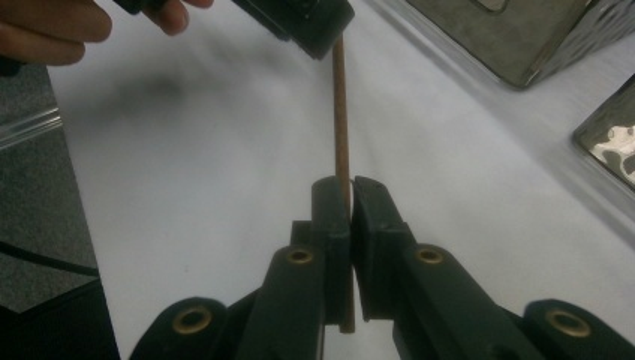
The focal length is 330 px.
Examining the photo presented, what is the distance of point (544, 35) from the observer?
16.8 cm

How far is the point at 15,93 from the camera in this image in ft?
3.550

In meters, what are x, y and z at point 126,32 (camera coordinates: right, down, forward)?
(-0.134, -0.104, 0.227)

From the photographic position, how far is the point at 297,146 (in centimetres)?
18.0

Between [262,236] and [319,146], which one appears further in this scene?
[319,146]

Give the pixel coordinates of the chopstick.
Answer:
(342, 113)

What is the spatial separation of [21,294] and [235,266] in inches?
37.36

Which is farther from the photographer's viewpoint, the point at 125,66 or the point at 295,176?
the point at 125,66

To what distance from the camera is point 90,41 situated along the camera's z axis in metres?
0.160

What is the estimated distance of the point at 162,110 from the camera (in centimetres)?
19.3

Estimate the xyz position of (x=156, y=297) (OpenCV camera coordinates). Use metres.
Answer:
(-0.070, 0.051, 0.141)

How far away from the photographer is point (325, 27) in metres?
0.122

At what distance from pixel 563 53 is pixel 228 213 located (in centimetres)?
20.5

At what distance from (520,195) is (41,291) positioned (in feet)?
3.342

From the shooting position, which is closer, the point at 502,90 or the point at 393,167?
the point at 393,167

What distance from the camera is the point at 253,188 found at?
6.58 inches

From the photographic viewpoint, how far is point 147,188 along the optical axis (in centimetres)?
16.7

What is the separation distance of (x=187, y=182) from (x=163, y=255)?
0.128 ft
